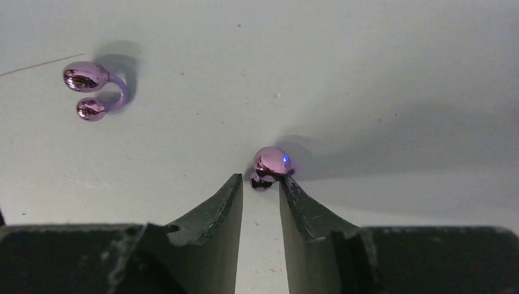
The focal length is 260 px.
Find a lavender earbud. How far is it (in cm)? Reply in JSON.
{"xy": [273, 162], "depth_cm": 14.1}
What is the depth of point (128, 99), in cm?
13.8
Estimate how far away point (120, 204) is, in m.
0.167
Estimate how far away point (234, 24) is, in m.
0.120
